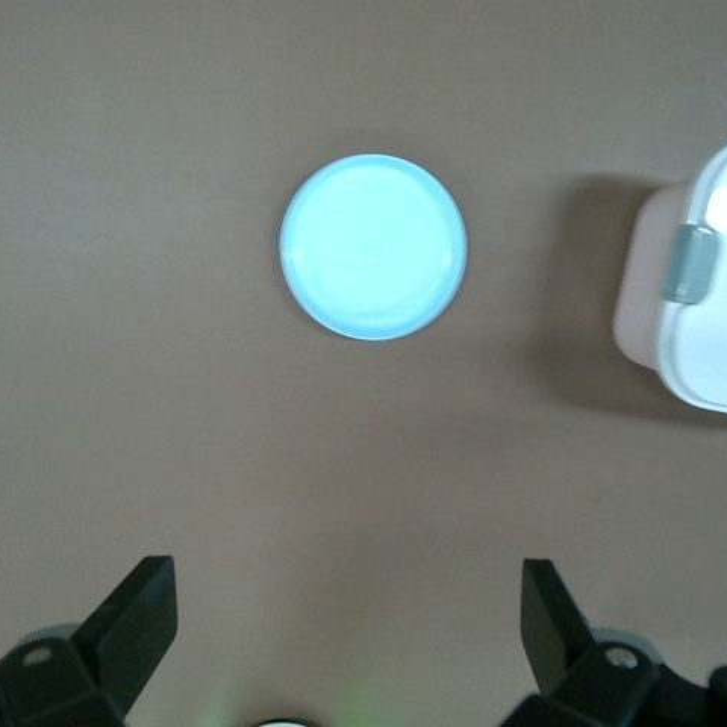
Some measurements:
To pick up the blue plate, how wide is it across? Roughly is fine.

Something like 190 millimeters.

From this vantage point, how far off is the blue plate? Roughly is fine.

Somewhere near 609 millimeters.

